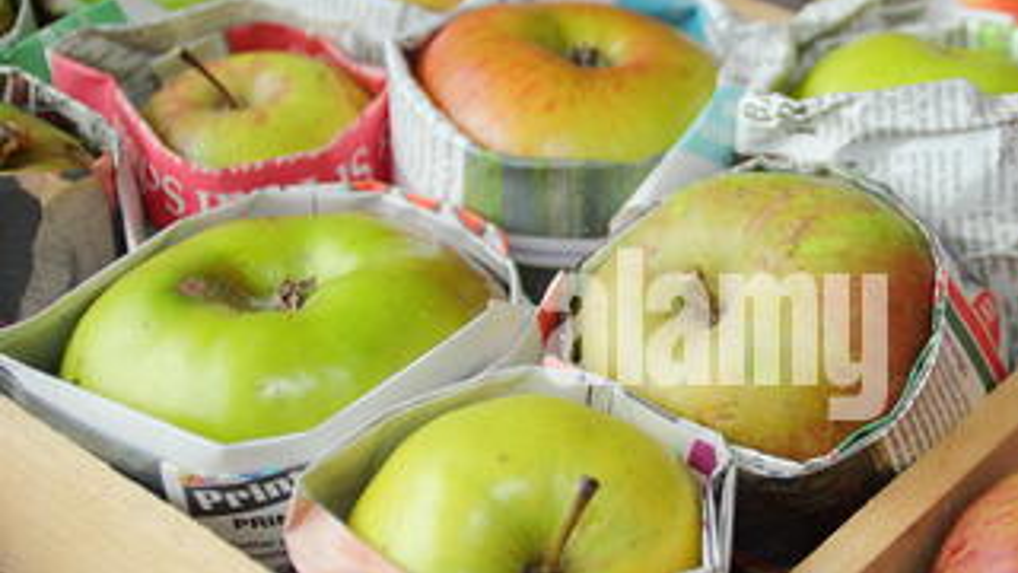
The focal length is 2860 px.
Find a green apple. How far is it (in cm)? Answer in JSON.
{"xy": [271, 323], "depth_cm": 59.5}
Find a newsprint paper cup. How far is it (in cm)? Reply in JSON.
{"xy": [866, 450], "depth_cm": 59.3}
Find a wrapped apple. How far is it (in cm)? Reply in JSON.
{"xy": [787, 339], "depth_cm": 58.8}
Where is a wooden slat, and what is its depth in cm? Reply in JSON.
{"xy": [885, 555], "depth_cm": 57.8}
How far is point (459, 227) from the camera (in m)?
0.646
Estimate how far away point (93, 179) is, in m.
0.652
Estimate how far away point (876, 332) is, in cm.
59.8
